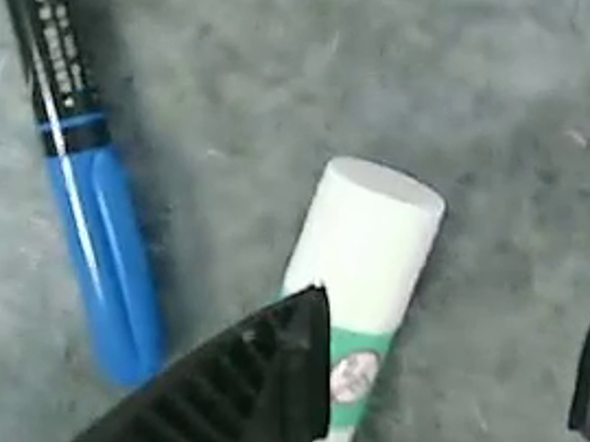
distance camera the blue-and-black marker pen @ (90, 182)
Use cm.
around 16.8 centimeters
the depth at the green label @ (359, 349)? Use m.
around 0.157 meters
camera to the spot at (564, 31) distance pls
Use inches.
around 6.0 inches
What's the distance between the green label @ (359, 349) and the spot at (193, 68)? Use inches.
around 2.1 inches
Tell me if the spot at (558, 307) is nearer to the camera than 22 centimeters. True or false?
true
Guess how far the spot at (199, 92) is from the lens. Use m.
around 0.168 meters
